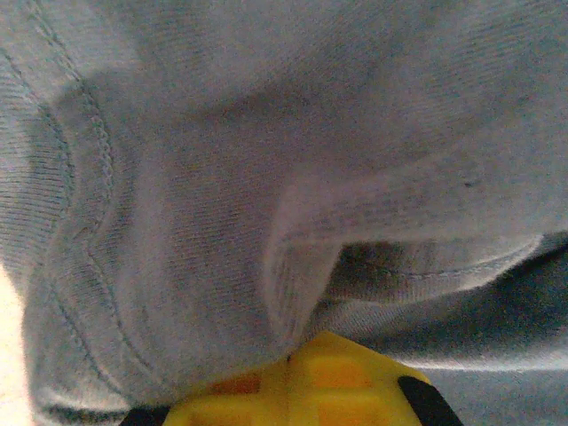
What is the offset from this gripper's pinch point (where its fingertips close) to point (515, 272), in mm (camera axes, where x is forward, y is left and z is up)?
(1, -61, 19)

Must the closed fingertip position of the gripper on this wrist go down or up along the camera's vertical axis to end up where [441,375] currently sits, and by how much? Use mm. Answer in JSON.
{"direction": "down", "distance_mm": 20}

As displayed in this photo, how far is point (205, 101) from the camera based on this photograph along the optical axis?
6.2 cm

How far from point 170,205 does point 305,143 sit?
2.7cm

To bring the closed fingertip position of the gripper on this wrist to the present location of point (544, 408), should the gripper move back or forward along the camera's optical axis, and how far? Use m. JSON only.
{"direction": "forward", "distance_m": 0.034}

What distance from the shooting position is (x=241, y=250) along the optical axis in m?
0.063

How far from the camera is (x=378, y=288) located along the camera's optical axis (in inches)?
2.81

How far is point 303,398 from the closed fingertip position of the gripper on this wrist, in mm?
35

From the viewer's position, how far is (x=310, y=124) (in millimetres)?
64

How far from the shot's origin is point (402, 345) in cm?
9.2

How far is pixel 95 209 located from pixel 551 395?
6.33 inches

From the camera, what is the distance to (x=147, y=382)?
0.063 meters

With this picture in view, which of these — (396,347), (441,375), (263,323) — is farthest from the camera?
(441,375)

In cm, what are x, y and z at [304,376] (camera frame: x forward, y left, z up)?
(6.5, -0.4, -3.1)

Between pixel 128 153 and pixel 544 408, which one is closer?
pixel 128 153

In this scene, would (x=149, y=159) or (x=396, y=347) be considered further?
(x=396, y=347)

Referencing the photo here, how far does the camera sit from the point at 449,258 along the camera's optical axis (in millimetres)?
69

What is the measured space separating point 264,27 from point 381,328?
75 mm

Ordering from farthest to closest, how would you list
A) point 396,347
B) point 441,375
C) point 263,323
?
1. point 441,375
2. point 396,347
3. point 263,323

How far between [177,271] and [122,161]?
0.023 m

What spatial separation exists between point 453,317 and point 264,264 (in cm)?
6.2

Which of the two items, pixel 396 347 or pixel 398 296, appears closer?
pixel 398 296

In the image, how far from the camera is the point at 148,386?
60 millimetres

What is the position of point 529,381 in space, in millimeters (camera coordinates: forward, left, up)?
(124, -88, -60)

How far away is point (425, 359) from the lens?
0.297 feet

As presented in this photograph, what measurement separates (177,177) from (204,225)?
0.40 inches

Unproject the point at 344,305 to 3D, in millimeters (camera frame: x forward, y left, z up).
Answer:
(82, -14, -22)
